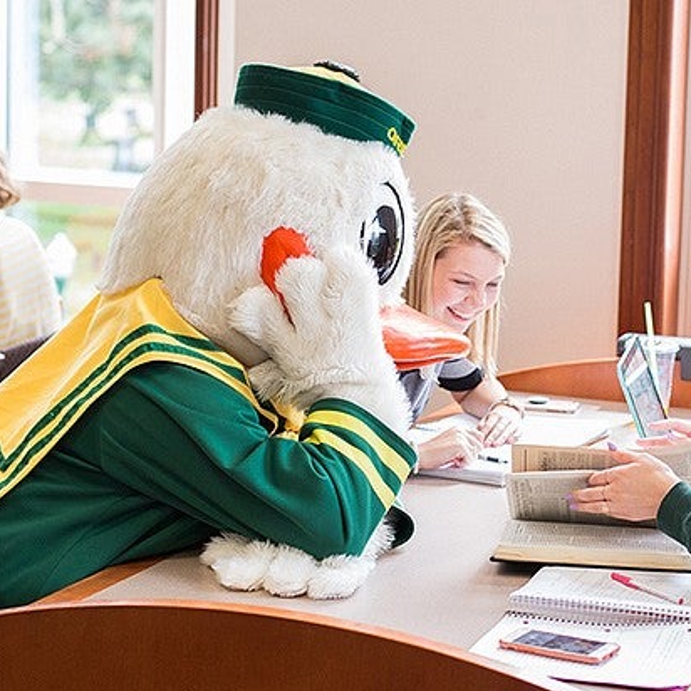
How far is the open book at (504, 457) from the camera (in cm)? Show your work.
Edge pixels: (413, 431), (605, 436)
Actual span parallel to the image plane ≈ 33.7 cm
Span in pixels = √((605 − 413)² + (436 − 431)²) = 192 px
Focal length ≈ 1630 px
Distance from the camera = focal length × actual span / span in pixels = 1630 × 33.7 / 192 = 286.1 cm
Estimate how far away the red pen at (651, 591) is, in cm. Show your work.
Edge pixels: (610, 575), (683, 605)
Actual span parallel to the image plane ≈ 9.3 cm
Span in pixels = √((683 − 610)² + (605 − 575)²) = 79 px
Distance from the camera = focal length × actual span / span in pixels = 1630 × 9.3 / 79 = 191.9 cm
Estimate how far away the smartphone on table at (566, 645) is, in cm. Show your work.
Edge pixels: (507, 637), (612, 657)
Actual span parallel to the image plane ≈ 11.2 cm
Span in pixels = √((612 − 507)² + (657 − 637)²) = 107 px
Distance from the camera = focal length × actual span / span in pixels = 1630 × 11.2 / 107 = 170.6 cm
